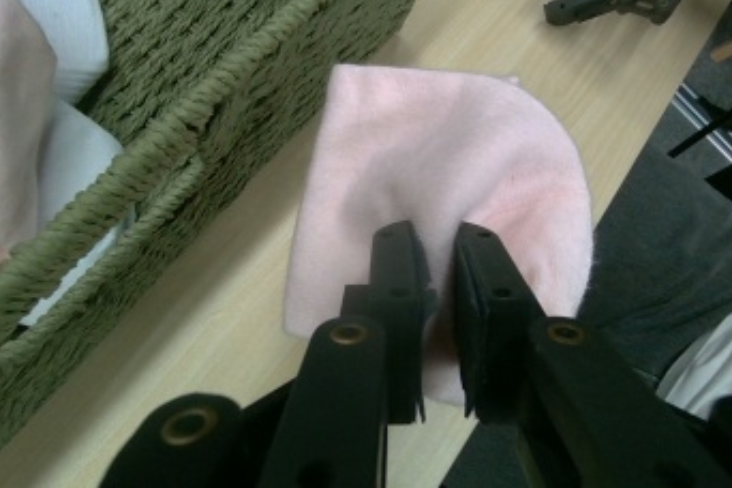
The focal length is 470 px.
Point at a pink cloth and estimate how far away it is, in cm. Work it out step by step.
Pixel: (446, 150)
Edge pixels: (302, 201), (589, 201)
Size in pixels = 589 - 302 = 287 px
Physical size ≈ 7.9 cm
Depth = focal length · physical size / size in pixels = 470 · 7.9 / 287 = 12.9 cm
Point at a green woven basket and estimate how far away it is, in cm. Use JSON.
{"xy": [245, 54], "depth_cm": 12.2}
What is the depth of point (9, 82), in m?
0.161
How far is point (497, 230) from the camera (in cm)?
11.6
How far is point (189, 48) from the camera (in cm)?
23.0
